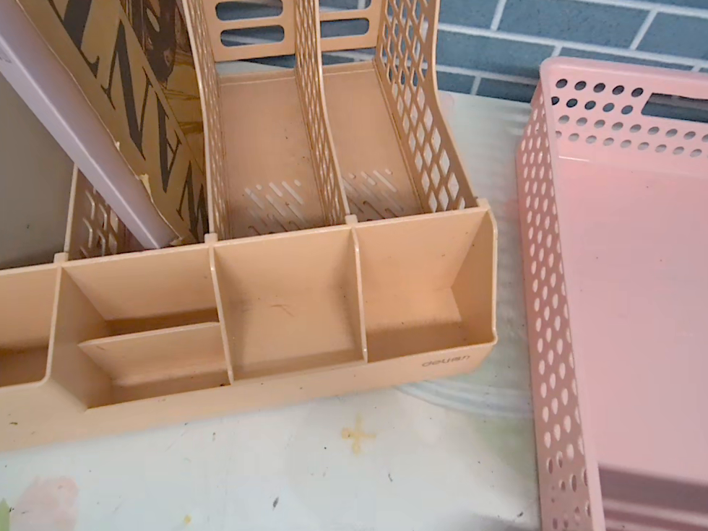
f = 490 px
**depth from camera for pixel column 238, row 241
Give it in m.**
Approx. 0.267 m

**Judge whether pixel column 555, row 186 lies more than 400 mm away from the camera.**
No

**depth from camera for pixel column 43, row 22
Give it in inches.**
Approx. 7.0 in

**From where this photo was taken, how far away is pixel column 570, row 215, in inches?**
Approx. 16.1 in

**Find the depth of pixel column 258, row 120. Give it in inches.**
Approx. 17.6 in

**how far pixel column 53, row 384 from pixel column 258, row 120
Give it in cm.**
Approx. 28.6 cm

